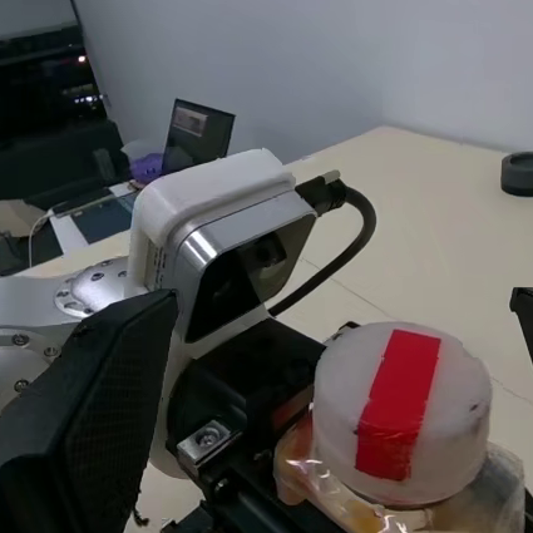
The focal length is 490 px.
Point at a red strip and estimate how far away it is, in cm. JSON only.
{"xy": [393, 414], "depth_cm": 9.2}
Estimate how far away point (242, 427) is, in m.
0.133
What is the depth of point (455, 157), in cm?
71.9
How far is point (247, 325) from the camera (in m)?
0.168
